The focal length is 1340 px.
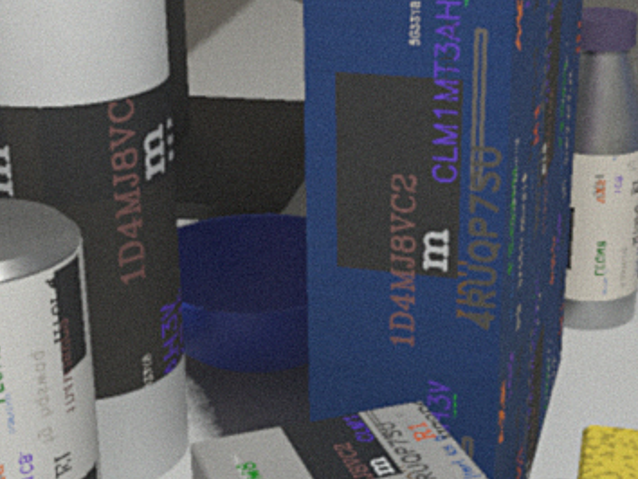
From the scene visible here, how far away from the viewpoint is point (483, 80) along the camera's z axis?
1.161 feet

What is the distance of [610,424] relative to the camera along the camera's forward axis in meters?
0.540

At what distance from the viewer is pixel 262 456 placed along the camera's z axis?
1.170ft

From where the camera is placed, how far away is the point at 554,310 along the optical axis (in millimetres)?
536

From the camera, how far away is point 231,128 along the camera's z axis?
88.5cm

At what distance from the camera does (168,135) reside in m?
0.475

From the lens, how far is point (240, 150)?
2.764 feet

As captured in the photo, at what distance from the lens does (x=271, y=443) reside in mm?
363

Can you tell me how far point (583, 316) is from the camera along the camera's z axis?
2.025 ft
